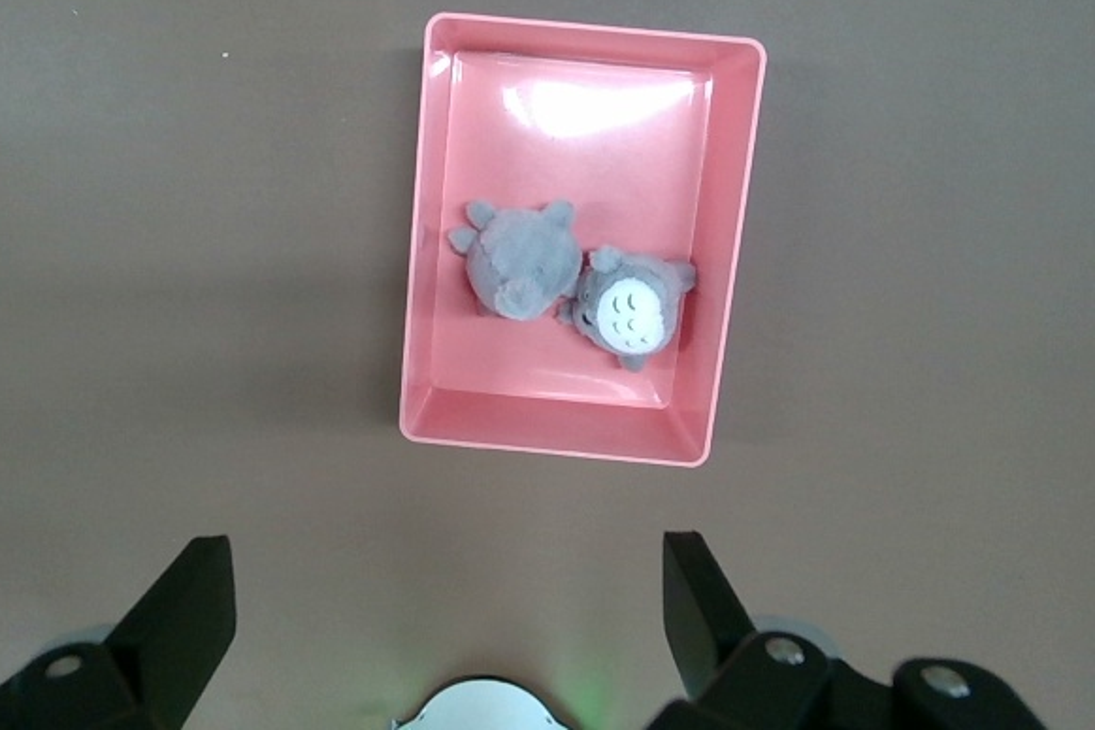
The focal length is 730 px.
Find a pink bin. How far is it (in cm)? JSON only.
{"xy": [628, 125], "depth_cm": 61.4}
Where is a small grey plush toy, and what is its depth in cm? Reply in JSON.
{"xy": [522, 253], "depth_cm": 57.3}
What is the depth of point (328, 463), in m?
0.678
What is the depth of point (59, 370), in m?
0.673
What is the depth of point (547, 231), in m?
0.584
